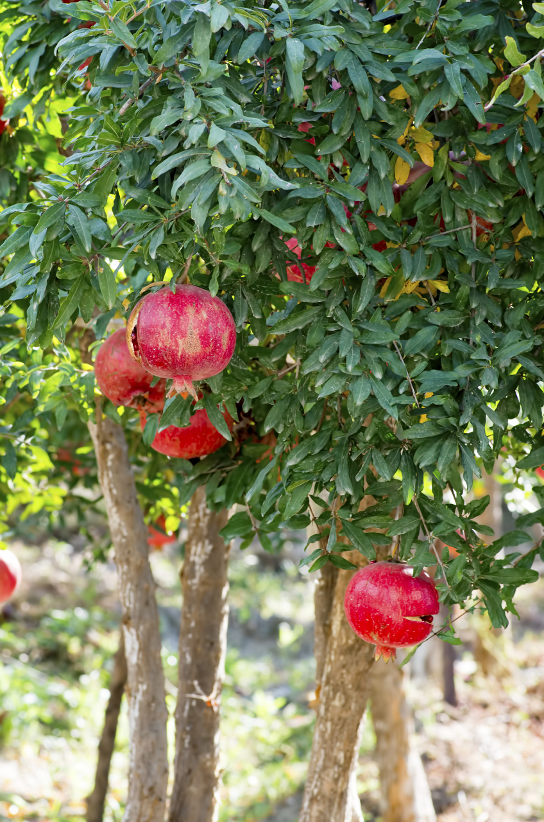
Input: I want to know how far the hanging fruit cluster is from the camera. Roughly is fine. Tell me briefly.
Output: Somewhere near 939 mm.
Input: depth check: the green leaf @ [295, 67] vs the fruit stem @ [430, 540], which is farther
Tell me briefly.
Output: The fruit stem, by depth.
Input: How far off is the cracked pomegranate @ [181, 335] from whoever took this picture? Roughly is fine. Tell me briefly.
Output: That's 934 mm.
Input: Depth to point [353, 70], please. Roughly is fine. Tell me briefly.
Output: 917 mm or so.
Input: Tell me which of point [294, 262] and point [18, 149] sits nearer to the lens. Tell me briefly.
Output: That's point [294, 262].
